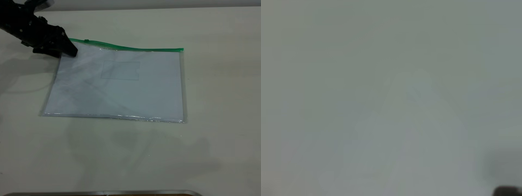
**what depth is the surface at (368, 55) at
Give it in metres. Tell me briefly.**
It's about 0.449 metres away.

**How far from the camera would you say the surface at (267, 114) is in metres? Tell me briefly.**
The surface at (267, 114) sits about 0.451 metres away.

**Distance from the surface at (294, 76) to the surface at (263, 81) in metres? Tell me briefly.**
approx 0.024 metres

